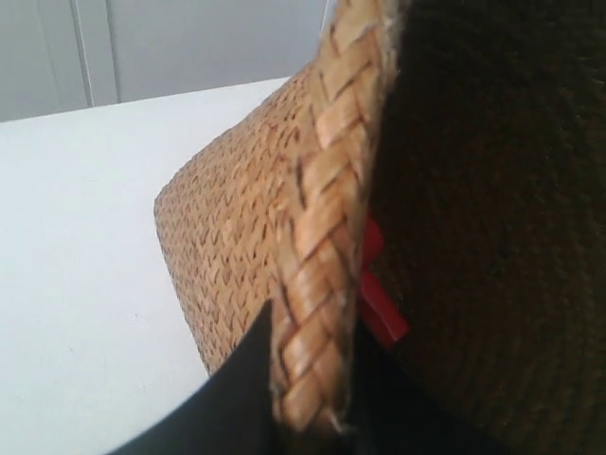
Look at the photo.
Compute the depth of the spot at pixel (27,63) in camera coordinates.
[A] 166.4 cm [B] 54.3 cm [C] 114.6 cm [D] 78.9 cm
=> B
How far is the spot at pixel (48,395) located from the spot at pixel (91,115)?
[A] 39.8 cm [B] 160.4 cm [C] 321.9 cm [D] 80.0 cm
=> A
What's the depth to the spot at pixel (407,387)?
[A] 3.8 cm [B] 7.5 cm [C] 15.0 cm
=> B
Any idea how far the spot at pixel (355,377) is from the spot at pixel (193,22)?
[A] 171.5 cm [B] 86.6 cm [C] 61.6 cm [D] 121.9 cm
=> C
